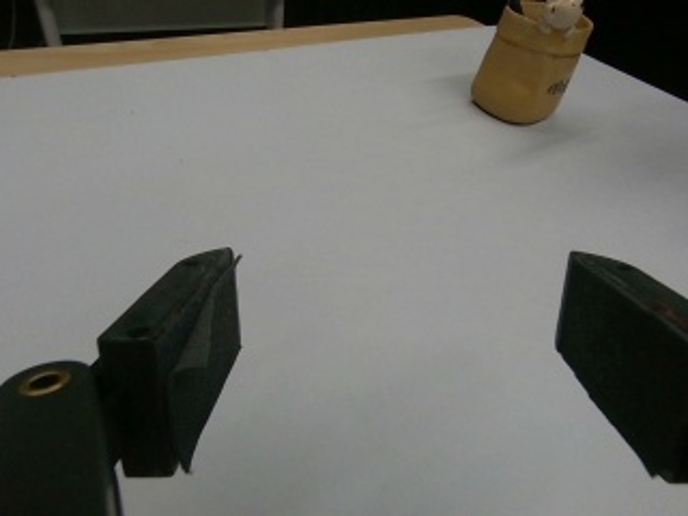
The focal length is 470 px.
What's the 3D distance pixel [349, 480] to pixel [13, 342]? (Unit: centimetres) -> 14.1
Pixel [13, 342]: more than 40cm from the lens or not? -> no
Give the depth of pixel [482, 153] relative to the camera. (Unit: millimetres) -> 354
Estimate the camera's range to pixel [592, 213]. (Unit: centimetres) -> 31.6
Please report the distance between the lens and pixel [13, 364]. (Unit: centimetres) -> 17.8
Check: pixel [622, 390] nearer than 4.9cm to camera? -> no
